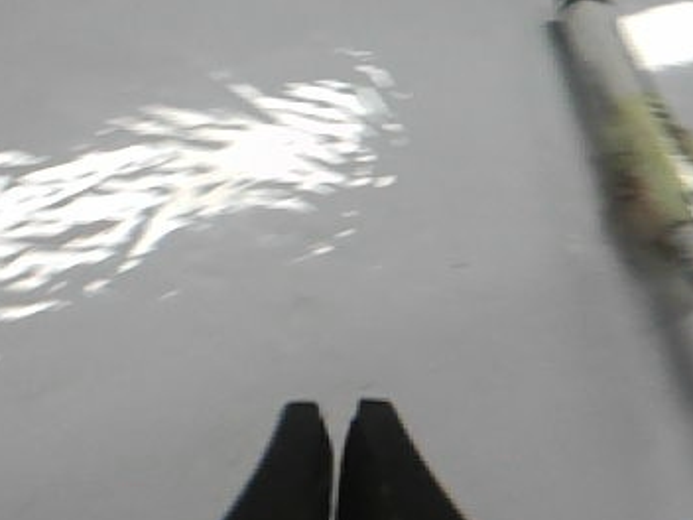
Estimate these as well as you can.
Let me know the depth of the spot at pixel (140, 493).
20.3 cm.

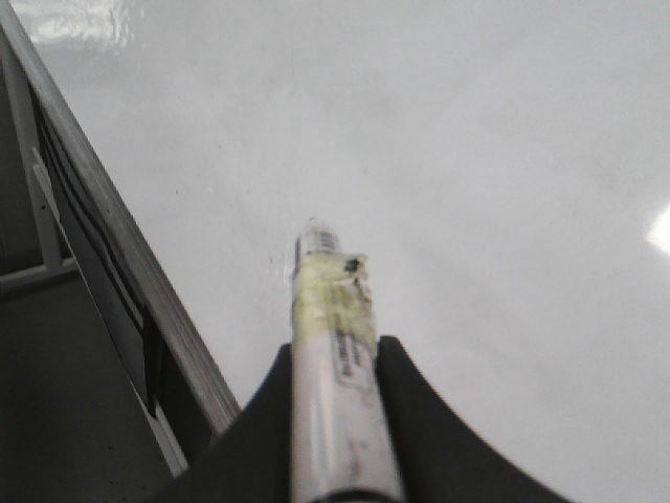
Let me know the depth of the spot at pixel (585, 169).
26.5 cm.

